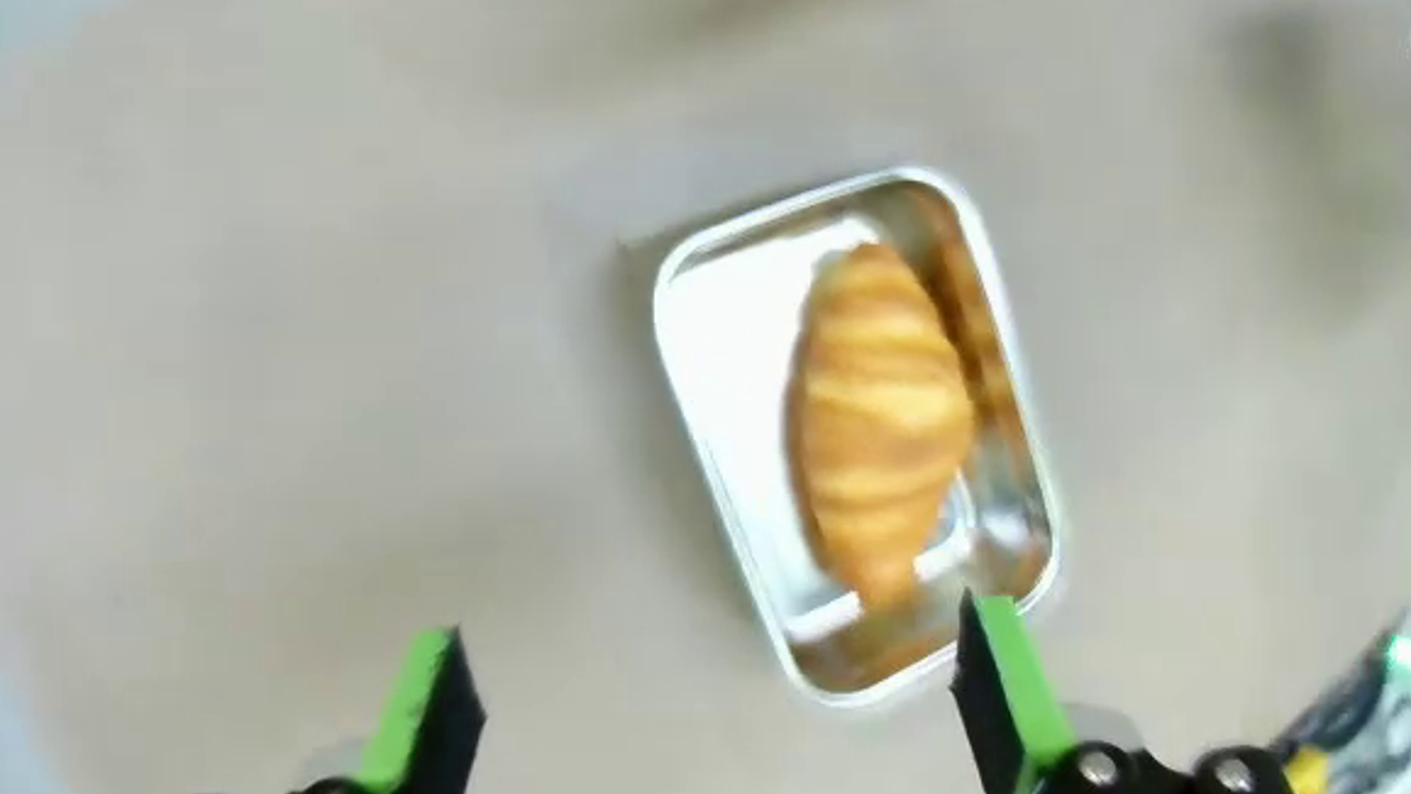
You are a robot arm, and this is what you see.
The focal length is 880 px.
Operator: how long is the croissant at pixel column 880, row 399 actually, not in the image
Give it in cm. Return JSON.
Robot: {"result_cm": 15}
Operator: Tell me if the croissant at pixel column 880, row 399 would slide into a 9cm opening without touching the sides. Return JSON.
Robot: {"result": true}
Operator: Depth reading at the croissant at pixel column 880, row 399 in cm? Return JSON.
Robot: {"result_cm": 32}
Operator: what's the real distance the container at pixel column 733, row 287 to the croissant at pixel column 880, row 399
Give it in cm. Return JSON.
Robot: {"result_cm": 7}
